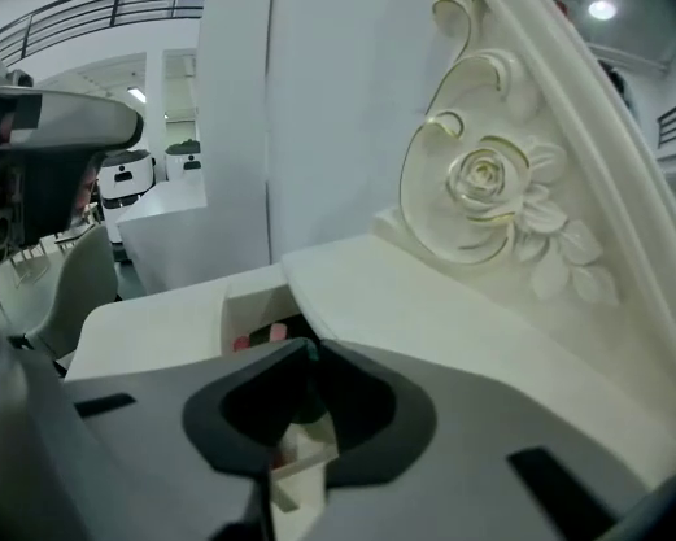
The spot at pixel (x=147, y=349) is how far from the open drawer at pixel (x=239, y=312)? Measure in cm. Just the number.
13.2
What's nearer the camera in this picture, the spot at pixel (x=449, y=274) or the spot at pixel (x=405, y=304)?
spot at pixel (x=405, y=304)
Tell me the distance between the camera and the open drawer at pixel (x=239, y=312). Measure in cm. Just the number.
16.4
